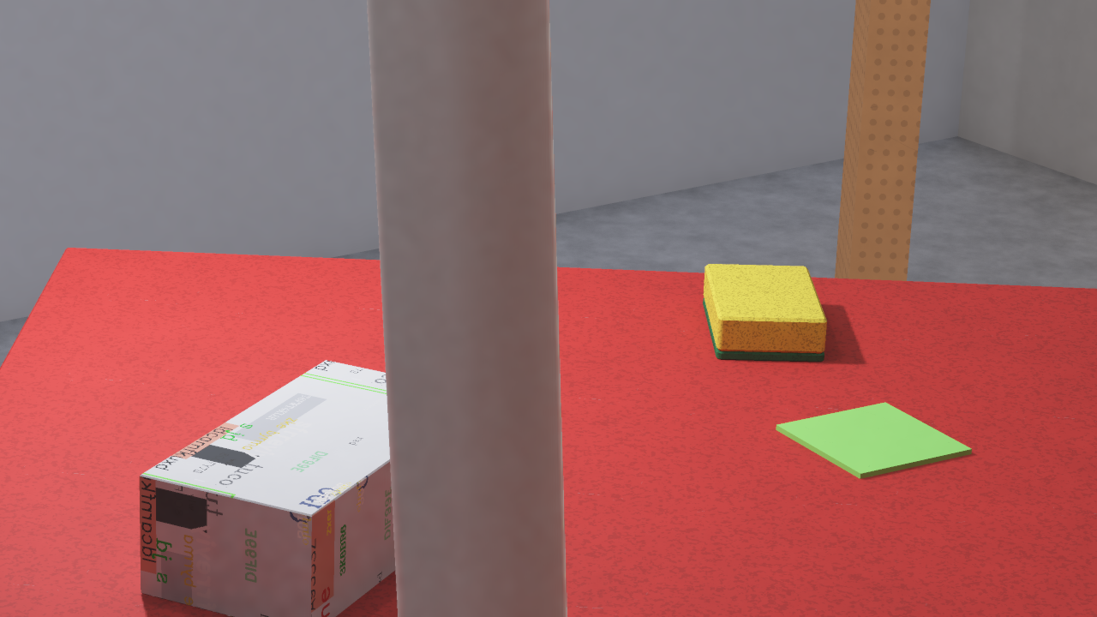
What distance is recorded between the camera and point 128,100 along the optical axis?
14.328ft

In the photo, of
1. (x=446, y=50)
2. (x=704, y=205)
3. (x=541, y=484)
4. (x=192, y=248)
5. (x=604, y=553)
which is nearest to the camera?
(x=446, y=50)

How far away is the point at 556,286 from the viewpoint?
977mm

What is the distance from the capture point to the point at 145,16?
170.88 inches

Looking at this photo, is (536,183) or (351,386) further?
(351,386)

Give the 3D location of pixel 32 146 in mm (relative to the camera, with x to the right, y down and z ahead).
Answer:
(-791, -249, 4288)

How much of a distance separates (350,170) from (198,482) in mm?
3188

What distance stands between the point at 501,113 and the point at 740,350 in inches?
38.78

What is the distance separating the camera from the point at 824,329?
1895 millimetres

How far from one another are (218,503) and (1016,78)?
4.075 meters

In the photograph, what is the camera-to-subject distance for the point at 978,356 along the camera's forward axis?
192.6 centimetres

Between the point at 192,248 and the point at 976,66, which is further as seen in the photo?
the point at 976,66

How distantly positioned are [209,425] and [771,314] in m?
0.397

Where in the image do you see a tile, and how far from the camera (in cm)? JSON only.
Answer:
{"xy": [873, 440], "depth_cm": 176.6}

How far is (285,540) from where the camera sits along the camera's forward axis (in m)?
1.473

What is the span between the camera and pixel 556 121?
16.083 feet

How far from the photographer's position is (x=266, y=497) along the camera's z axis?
1480 mm

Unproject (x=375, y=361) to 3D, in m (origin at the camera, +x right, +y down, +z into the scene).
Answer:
(-0.116, 0.035, 1.873)
